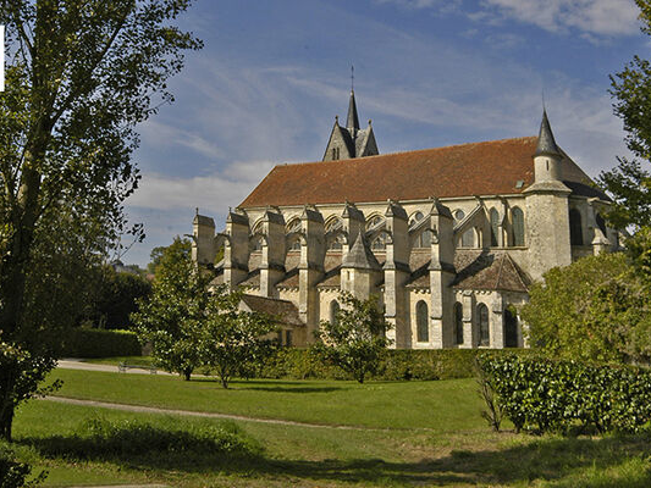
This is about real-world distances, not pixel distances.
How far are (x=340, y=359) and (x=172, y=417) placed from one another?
48.0ft

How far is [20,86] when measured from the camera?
34.4 feet

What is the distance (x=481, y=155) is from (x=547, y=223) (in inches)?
355

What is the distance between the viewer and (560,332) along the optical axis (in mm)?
22997

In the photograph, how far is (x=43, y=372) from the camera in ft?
39.4

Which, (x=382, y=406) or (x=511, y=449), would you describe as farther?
(x=382, y=406)

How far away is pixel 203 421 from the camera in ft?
55.0

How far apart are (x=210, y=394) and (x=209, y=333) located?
363 cm

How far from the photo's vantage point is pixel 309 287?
4478 cm

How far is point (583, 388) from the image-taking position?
15921mm

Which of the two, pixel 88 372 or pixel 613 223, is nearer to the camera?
pixel 613 223

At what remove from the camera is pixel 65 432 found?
14269mm

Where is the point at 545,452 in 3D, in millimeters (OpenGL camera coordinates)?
(4167, -3969, -13209)

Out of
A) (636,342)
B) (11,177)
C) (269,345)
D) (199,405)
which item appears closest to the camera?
(11,177)

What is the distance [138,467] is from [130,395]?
12112 mm

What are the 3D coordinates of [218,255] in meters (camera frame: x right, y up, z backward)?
(-7.63, -0.85, -53.72)

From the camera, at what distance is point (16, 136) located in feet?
35.4

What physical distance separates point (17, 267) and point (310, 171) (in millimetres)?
45797

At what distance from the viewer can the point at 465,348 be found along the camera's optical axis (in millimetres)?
35570

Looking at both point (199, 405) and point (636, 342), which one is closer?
point (636, 342)

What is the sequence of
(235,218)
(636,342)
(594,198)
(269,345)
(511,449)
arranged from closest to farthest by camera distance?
(511,449)
(636,342)
(269,345)
(594,198)
(235,218)

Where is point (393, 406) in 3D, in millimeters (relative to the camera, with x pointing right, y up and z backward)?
(2168, -5135, -22516)

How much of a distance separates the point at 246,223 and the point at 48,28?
1542 inches
